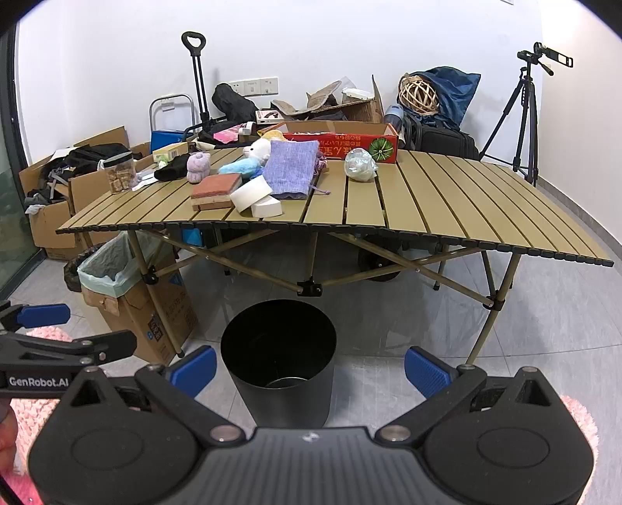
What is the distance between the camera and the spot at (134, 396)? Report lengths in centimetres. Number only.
7.2

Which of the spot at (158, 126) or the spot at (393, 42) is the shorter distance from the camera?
spot at (393, 42)

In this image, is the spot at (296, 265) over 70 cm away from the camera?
yes

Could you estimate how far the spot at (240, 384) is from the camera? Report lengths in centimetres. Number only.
46.2

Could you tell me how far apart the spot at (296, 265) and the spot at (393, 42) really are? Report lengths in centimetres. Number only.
116.5

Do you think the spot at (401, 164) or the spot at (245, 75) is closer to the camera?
spot at (401, 164)

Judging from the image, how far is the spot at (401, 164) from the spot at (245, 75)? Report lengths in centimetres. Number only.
105.7

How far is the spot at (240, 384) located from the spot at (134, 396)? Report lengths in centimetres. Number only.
42.0

